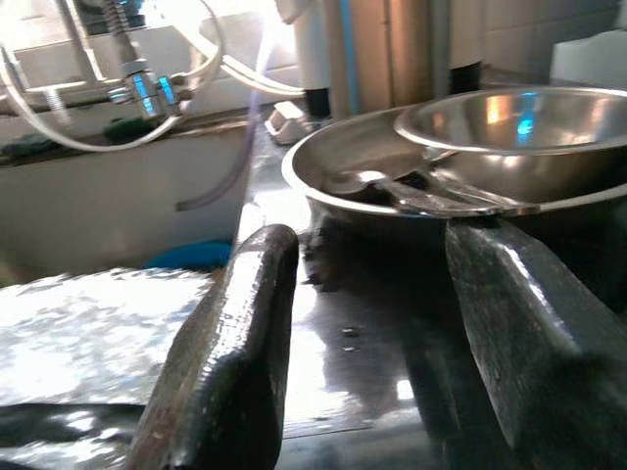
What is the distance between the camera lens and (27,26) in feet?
1.664

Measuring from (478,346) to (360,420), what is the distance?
55mm

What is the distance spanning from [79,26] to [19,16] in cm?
9.9

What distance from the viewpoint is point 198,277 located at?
6.32 inches

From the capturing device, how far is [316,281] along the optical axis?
183mm

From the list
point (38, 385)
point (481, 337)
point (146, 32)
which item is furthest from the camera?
point (146, 32)

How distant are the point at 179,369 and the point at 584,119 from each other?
23.5 centimetres

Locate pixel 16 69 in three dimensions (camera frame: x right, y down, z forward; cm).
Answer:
(-37.0, -20.7, 48.7)

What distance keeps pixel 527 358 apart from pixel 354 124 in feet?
0.779

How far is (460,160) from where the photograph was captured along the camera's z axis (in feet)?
0.607

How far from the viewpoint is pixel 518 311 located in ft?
0.204

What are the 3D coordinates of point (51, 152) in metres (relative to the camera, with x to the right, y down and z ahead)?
(-0.348, -0.110, 0.520)

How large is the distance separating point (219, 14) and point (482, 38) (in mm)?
322

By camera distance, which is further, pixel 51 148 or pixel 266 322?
pixel 51 148

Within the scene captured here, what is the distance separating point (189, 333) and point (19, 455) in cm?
9.0

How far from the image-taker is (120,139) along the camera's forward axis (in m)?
0.506

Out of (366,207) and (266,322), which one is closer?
(266,322)

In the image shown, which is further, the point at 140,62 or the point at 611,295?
the point at 140,62

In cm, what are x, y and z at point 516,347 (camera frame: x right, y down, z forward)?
(3.3, 1.8, 6.3)

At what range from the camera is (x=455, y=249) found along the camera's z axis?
8.8 cm

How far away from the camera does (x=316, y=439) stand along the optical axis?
0.116m

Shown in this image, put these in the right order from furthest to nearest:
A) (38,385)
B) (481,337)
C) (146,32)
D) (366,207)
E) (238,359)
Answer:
(146,32)
(366,207)
(38,385)
(481,337)
(238,359)

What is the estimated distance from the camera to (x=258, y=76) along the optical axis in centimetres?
47.9
